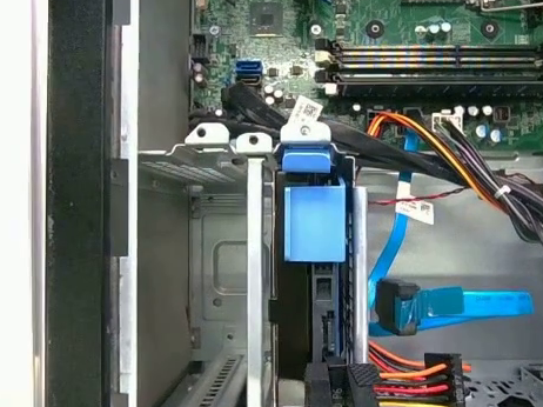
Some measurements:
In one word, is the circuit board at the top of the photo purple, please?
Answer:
Green
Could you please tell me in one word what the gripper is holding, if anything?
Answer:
Unsure
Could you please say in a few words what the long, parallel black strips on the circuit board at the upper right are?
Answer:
Memory module slots
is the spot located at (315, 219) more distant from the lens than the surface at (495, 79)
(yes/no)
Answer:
no
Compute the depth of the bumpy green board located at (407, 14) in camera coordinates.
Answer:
0.299 m
